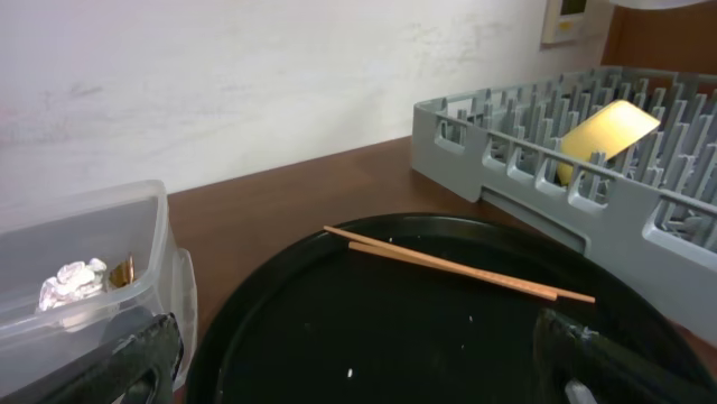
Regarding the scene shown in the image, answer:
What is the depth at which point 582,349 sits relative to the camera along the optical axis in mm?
75

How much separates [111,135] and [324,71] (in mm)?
332

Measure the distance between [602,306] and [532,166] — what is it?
0.546 ft

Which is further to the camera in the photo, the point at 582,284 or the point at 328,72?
the point at 328,72

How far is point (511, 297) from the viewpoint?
0.334m

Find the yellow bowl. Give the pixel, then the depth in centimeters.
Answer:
[606, 132], 40.0 centimeters

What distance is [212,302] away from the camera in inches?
14.07

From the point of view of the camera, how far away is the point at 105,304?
21.1 cm

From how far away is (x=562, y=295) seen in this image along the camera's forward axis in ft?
1.079

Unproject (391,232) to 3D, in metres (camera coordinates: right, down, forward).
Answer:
(0.038, 0.035, 0.428)

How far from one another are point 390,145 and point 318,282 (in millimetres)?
400

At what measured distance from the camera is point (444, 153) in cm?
52.2

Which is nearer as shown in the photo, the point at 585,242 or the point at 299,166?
the point at 585,242

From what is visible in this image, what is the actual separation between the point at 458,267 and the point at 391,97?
1.384 ft

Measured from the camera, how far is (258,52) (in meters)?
0.550

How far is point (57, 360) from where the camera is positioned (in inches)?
8.52

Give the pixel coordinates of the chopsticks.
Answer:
(461, 264)

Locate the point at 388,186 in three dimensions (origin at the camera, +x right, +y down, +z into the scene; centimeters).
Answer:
(4.4, -2.4, 55.2)

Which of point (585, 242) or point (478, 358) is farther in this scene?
point (585, 242)
